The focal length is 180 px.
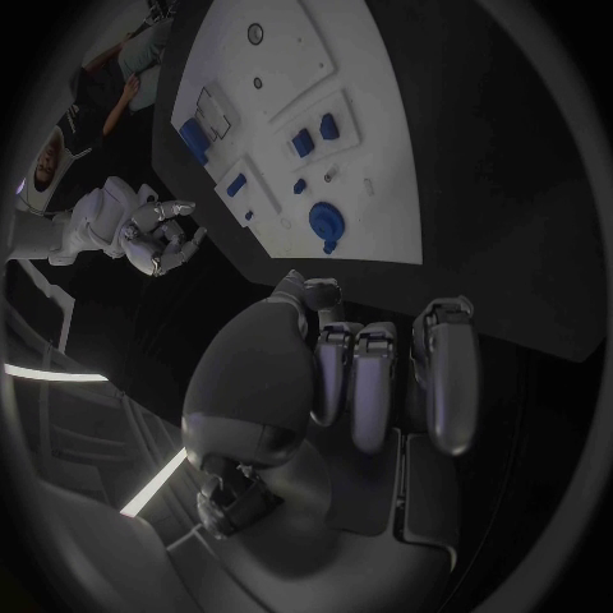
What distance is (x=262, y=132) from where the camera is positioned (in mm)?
192

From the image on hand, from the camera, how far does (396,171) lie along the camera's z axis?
155mm

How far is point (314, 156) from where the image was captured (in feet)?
0.605

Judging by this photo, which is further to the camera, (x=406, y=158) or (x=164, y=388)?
(x=164, y=388)

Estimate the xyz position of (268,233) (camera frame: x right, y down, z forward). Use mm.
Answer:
(-94, -137, 379)

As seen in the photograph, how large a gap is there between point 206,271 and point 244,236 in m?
0.973

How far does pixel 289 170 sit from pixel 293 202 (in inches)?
2.22

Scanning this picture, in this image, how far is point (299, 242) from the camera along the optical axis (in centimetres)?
34.6

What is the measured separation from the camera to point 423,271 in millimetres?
236

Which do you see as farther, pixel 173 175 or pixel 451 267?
pixel 173 175

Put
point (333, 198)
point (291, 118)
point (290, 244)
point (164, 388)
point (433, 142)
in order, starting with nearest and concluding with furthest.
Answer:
1. point (433, 142)
2. point (291, 118)
3. point (333, 198)
4. point (290, 244)
5. point (164, 388)

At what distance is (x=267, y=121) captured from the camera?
0.558 feet

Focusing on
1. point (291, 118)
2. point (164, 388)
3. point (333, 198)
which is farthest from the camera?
point (164, 388)

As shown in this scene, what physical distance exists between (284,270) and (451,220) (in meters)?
0.406

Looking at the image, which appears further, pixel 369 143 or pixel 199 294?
pixel 199 294

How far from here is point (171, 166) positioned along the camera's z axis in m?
0.363

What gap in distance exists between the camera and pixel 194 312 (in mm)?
1183

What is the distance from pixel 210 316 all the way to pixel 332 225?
4.352 feet

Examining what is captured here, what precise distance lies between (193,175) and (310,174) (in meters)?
0.374

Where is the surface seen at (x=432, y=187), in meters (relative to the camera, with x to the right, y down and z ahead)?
(0.139, -0.108, 0.146)

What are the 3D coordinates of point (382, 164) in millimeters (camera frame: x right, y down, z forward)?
(83, -129, 158)

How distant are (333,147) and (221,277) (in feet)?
4.430

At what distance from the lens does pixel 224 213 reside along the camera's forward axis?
42.3cm
